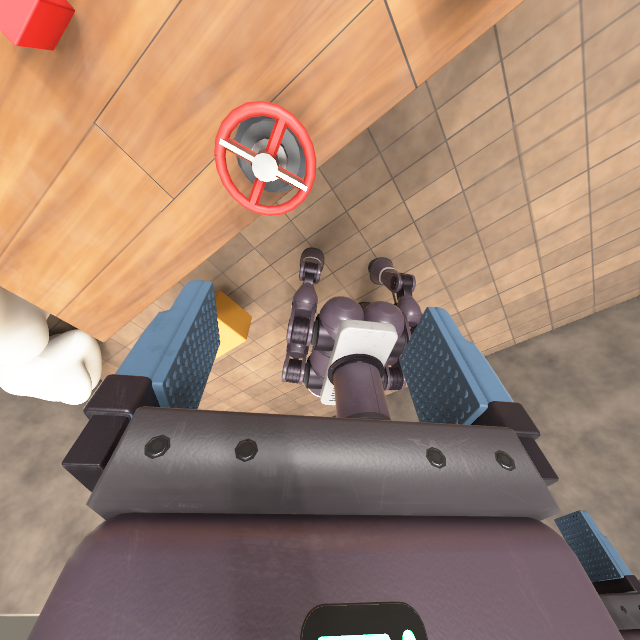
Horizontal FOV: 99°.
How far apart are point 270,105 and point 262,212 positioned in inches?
4.11

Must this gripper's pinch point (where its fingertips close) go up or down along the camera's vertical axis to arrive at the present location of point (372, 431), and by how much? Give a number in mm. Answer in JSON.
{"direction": "down", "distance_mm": 24}

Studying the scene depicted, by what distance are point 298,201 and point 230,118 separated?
0.334ft

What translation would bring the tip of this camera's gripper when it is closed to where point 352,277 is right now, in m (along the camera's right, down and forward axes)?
(0.168, -0.222, 1.267)

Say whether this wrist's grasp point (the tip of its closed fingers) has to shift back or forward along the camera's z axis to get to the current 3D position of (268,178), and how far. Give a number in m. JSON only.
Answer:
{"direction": "forward", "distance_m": 0.168}

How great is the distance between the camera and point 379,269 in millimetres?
1221

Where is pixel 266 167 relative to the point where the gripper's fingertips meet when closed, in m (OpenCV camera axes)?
(-0.057, -0.167, 0.160)

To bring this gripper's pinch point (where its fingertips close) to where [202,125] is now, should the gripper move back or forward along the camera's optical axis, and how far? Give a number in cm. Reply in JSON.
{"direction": "forward", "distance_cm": 20.3}

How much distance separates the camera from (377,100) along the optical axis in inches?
12.74

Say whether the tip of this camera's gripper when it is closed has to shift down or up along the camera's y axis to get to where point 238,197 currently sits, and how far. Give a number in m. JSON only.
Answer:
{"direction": "up", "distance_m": 0.146}

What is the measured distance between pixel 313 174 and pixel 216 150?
0.105 m

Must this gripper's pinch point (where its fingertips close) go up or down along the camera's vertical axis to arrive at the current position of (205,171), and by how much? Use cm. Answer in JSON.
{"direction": "up", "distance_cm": 20.4}

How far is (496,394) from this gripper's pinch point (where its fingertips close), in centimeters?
7.5

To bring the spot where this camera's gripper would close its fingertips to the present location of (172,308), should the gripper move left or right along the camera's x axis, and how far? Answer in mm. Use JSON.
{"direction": "left", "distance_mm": 52}

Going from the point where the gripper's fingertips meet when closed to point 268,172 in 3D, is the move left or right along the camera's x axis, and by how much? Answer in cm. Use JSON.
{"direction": "left", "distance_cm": 5.5}

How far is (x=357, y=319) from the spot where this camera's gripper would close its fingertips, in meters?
0.754

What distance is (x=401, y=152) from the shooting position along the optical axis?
103.8 centimetres

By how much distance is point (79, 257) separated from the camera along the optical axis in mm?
443

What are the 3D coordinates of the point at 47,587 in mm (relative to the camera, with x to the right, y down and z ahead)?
(-1294, 1271, 1290)

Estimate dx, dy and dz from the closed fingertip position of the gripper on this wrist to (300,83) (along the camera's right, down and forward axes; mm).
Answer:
(-22, -274, 180)
